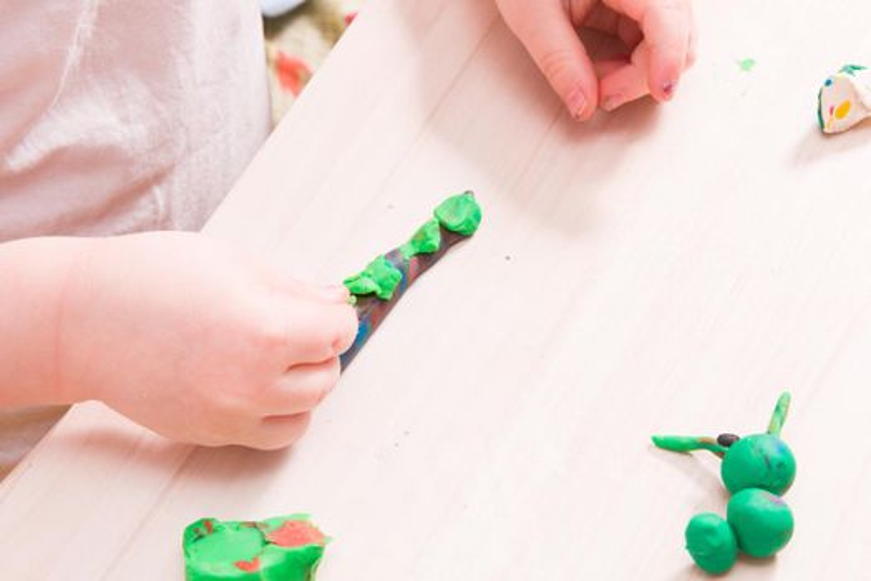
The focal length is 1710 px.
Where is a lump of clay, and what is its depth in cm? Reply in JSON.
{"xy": [760, 522], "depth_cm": 47.9}
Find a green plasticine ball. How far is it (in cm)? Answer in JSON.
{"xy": [759, 465], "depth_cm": 48.9}
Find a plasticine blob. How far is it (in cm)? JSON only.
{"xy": [407, 266], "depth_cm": 53.7}
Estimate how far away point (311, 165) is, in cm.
56.2
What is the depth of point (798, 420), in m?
0.508
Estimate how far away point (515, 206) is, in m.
0.557
